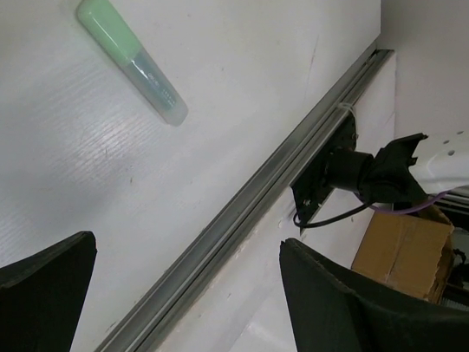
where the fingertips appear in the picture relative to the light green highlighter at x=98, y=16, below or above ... below
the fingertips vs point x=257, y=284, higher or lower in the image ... higher
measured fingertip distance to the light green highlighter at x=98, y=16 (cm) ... 16.8
